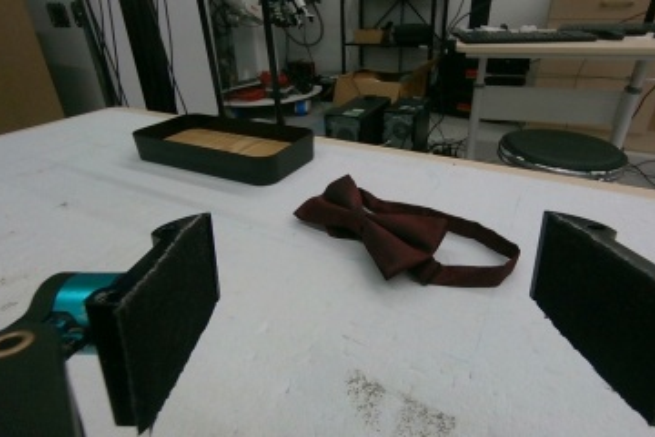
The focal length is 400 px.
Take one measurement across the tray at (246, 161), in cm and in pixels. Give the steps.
Physical size ~ 20.0 cm
Opposite edges: (133, 136), (308, 160)
Apparent size = sqrt((308 - 133)**2 + (160 - 136)**2) = 177 px
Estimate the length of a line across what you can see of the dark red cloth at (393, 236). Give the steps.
Physical size ~ 15.4 cm
Opposite edges: (304, 203), (504, 277)
Apparent size = sqrt((504 - 304)**2 + (277 - 203)**2) = 213 px
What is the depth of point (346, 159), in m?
0.44
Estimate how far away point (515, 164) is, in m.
1.06
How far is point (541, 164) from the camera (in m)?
1.01
